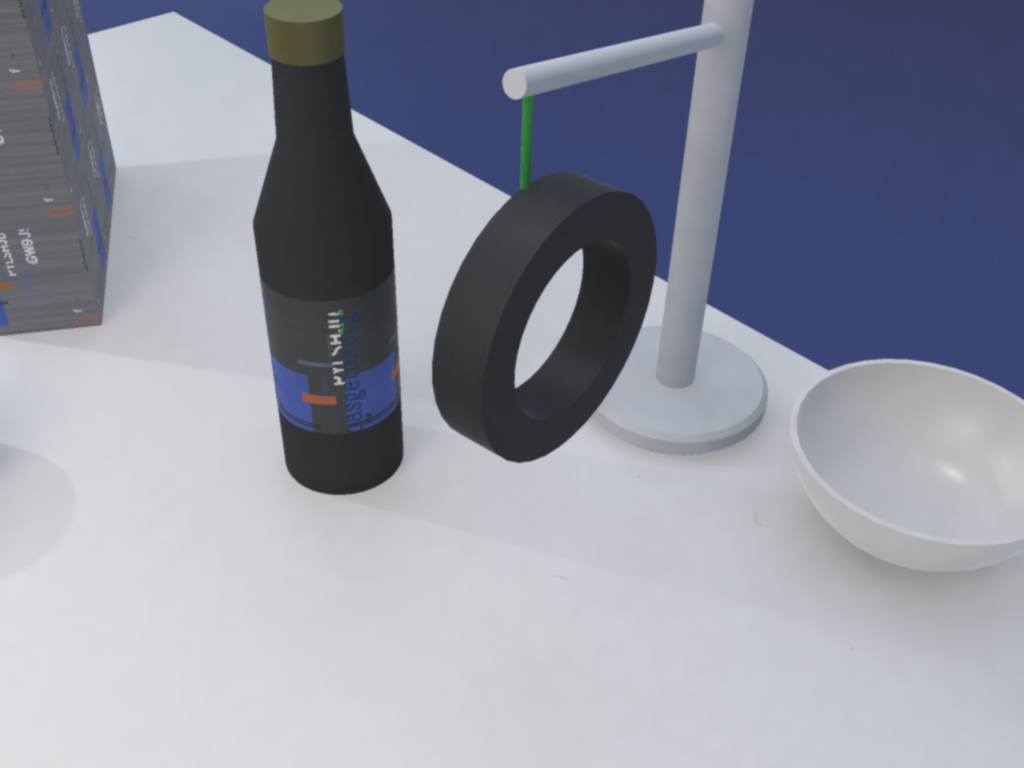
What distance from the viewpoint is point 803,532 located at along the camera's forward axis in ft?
1.790

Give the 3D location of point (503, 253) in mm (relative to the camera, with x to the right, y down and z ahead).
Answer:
(-3, -46, 401)

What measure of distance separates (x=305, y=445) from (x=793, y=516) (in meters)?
0.238

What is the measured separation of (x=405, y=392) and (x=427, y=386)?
13mm

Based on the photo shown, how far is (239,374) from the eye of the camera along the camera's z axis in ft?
2.068

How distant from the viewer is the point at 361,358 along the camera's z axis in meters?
0.511

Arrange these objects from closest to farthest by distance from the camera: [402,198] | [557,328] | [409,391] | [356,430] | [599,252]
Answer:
[599,252], [356,430], [409,391], [557,328], [402,198]

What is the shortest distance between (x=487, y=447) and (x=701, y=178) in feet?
0.590

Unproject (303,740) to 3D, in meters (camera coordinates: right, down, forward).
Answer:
(-0.082, 0.141, 0.450)

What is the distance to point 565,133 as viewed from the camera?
2576 millimetres

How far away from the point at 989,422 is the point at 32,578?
45.9 cm

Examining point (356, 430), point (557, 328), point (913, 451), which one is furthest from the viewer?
point (557, 328)

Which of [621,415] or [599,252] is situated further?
[621,415]

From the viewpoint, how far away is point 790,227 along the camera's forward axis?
2275 millimetres

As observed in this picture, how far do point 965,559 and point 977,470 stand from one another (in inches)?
3.65

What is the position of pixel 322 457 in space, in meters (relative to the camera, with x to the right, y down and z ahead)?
(-0.090, 0.035, 0.543)

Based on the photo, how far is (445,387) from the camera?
0.420 m

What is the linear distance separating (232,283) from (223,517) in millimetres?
203

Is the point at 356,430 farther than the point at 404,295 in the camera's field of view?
No

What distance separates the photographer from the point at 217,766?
441 mm

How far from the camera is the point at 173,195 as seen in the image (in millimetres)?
782

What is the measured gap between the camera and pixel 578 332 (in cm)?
48.7
